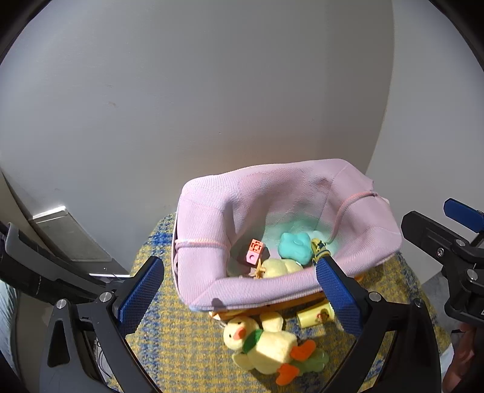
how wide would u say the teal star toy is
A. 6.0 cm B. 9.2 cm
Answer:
A. 6.0 cm
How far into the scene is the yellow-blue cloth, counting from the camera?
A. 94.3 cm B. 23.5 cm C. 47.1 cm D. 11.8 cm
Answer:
B. 23.5 cm
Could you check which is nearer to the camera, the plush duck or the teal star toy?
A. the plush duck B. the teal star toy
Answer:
A. the plush duck
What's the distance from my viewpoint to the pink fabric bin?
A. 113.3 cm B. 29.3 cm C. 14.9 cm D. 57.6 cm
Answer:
B. 29.3 cm
